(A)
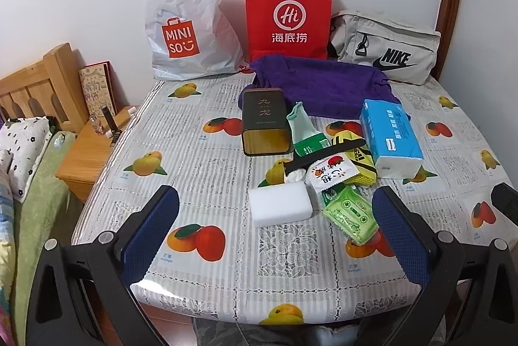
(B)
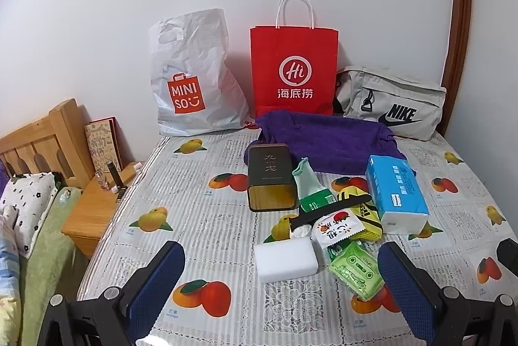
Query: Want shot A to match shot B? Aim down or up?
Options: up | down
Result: up
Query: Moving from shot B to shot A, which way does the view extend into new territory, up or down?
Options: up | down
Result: down
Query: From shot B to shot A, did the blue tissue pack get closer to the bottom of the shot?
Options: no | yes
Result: no
